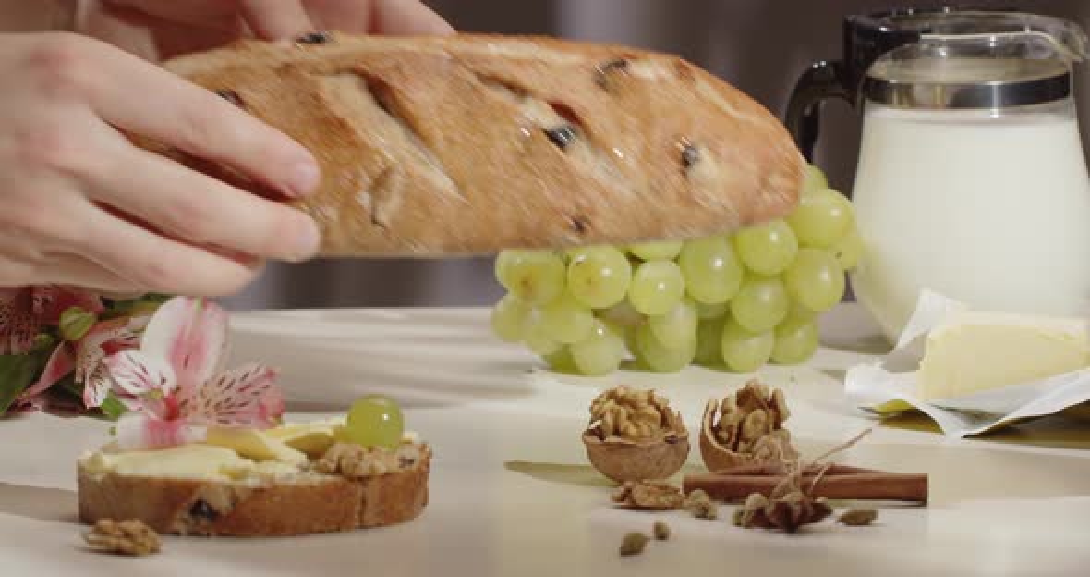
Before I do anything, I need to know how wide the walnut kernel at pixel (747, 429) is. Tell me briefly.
Around 3 centimeters, I'd say.
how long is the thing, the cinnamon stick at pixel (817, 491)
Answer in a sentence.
I'd say 8 centimeters.
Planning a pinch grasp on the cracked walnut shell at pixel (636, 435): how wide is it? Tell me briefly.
Probably around 3 centimeters.
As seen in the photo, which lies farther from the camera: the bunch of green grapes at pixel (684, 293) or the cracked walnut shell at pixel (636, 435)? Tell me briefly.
The bunch of green grapes, I'd say.
